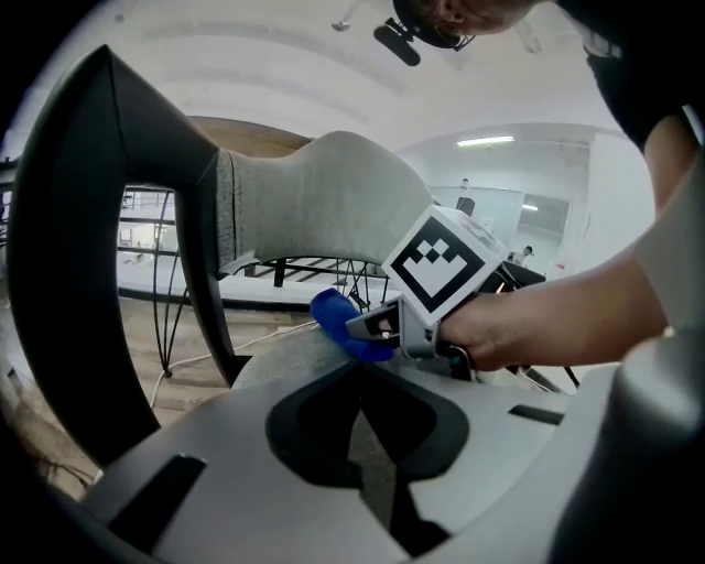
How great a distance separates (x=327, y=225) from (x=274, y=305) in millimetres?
812

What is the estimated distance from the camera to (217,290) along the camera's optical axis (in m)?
0.130

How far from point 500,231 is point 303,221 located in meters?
3.813

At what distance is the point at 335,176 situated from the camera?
10.32 inches

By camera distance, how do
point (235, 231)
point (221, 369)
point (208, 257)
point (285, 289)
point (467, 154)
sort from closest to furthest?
1. point (208, 257)
2. point (235, 231)
3. point (221, 369)
4. point (285, 289)
5. point (467, 154)

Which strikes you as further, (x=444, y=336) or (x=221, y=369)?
(x=221, y=369)

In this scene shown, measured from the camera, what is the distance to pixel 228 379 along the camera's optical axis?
17.0cm

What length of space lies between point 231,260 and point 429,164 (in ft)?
15.401

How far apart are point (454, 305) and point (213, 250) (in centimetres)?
18.6

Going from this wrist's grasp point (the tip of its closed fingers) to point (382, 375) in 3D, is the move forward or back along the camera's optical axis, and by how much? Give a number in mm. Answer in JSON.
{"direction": "back", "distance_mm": 26}

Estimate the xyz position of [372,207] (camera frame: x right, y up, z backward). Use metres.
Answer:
(0.040, 0.151, -0.328)

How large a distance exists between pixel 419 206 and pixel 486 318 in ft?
1.087

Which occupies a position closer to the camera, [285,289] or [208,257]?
[208,257]

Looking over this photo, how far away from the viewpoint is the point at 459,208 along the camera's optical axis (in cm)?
153.4

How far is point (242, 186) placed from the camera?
12.0cm

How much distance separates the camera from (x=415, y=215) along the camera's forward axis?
360 millimetres

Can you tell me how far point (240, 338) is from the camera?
66.8cm

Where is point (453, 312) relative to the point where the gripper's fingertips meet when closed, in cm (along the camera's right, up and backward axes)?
(6.6, 2.9, -0.2)

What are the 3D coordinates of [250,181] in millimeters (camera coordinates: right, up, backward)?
(-96, 93, -128)

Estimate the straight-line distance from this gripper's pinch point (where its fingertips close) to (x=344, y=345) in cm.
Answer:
11.3

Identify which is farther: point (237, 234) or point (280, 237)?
point (280, 237)

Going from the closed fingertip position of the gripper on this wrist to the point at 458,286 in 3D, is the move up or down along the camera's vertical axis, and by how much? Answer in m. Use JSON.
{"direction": "up", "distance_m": 0.049}

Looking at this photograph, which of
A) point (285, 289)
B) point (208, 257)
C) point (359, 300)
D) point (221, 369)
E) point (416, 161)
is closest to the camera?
point (208, 257)

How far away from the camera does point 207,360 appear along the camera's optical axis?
49.4 cm

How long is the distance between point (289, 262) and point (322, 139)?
2.975ft

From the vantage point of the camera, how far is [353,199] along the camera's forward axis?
0.301m

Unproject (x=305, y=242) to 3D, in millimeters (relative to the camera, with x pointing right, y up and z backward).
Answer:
(-78, 61, -262)
